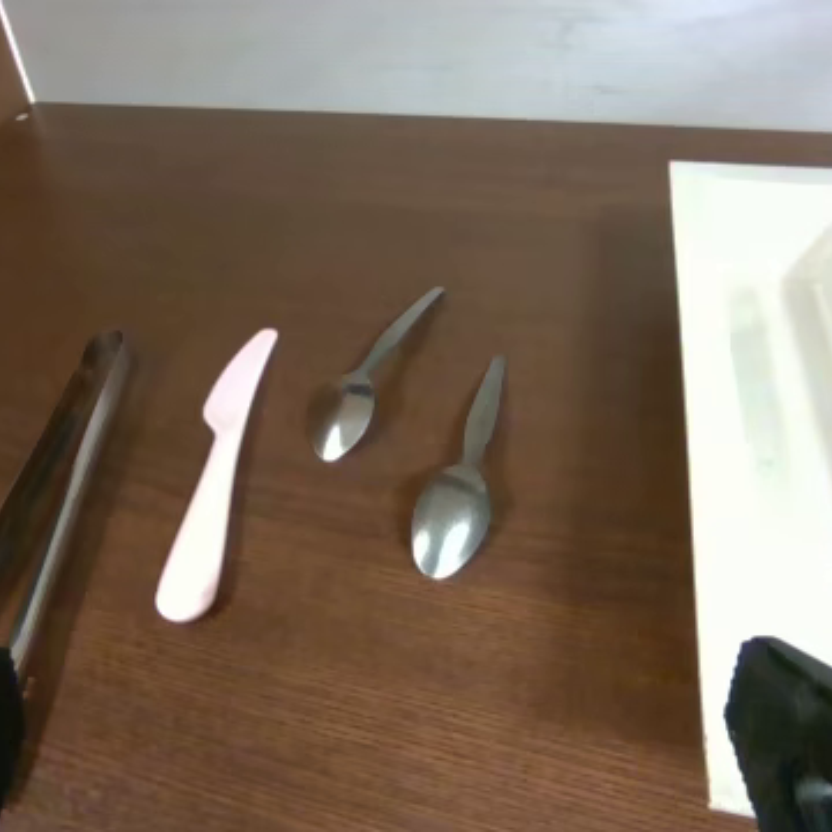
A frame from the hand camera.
Does the end effector need a leftward or rightward shift to align with the large metal spoon located at <454, 509>? right
How far should the hand move laterally to line up with the white knife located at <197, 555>? (in inches) Leave out the unit. Count right as positive. -2.7
Robot self-check: advance 10 inches in gripper direction; still short of the white knife? No.
From this vantage point, how far off is the large metal spoon located at <454, 509>? (in inches) Leave out the unit. 10.8
